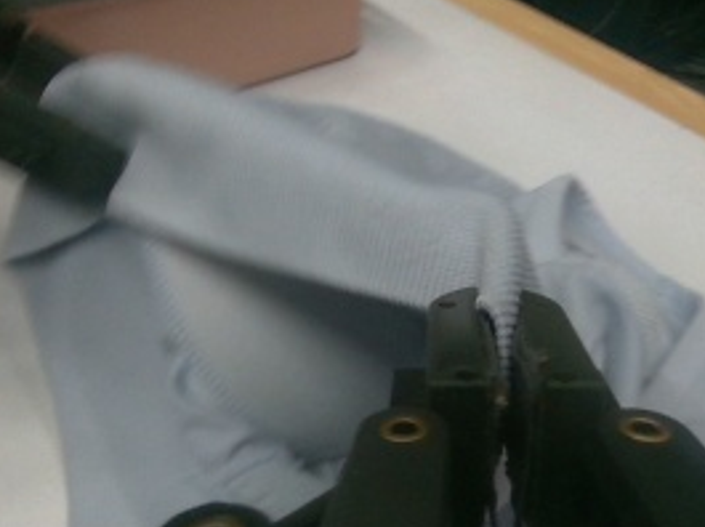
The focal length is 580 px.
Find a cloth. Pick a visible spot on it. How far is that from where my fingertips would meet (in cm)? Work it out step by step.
Where the fingertips would meet: at (478, 341), depth ~ 11.2 cm
Cloth: at (232, 291), depth ~ 17.7 cm
Ahead = object depth - fingertip depth = 17.7 - 11.2 = 6.5 cm
Right of the fingertips ~ -7.0 cm
Down from the fingertips ~ -1.2 cm
Distance = sqrt(ahead**2 + right**2 + down**2) = sqrt(6.5**2 + (-7.0)**2 + (-1.2)**2) = 9.6 cm
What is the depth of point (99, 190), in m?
0.18
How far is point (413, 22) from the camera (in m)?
0.46
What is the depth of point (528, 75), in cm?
42.3
